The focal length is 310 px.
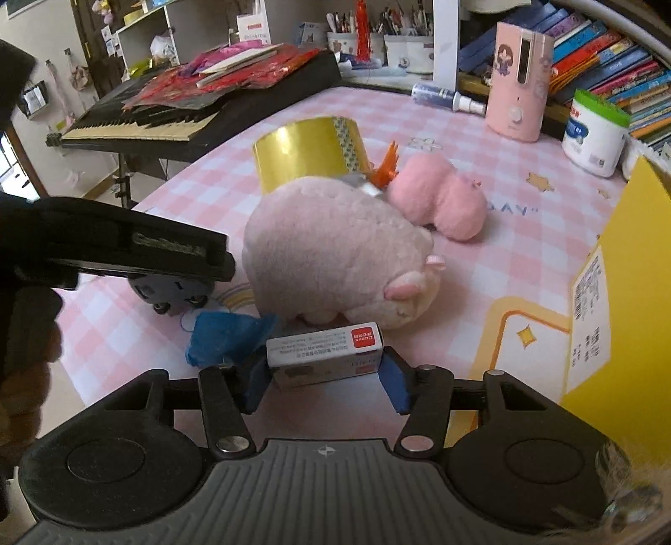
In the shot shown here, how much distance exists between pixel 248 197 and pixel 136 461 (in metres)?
0.267

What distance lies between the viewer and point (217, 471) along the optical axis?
4.7 centimetres

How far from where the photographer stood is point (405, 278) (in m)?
0.139

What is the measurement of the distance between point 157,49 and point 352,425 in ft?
4.241

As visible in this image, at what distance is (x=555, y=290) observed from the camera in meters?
0.183

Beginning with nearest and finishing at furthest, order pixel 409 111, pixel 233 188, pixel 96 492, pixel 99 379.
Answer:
pixel 96 492 → pixel 99 379 → pixel 233 188 → pixel 409 111

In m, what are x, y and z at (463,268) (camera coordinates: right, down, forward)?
(0.098, -0.007, 0.205)

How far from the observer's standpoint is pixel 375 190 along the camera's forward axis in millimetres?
199

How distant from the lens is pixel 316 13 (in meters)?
0.605

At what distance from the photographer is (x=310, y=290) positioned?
15.0 cm

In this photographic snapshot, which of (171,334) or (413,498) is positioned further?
(171,334)

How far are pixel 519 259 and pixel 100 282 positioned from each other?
0.353 metres

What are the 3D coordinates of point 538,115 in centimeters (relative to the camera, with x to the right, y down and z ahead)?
(28.8, -21.8, 30.5)

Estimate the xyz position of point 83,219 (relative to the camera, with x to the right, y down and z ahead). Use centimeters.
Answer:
(-7.5, -1.8, 7.6)

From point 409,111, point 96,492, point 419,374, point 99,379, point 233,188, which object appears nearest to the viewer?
point 96,492

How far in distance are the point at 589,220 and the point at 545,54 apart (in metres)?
0.218

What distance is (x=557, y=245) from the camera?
0.211 m

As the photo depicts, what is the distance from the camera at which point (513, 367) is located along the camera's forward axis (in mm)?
154

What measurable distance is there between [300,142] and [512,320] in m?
0.176

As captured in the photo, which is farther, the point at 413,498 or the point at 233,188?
the point at 233,188

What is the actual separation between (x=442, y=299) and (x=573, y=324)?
0.097 meters

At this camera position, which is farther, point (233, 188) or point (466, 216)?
point (233, 188)

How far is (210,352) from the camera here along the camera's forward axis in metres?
0.154
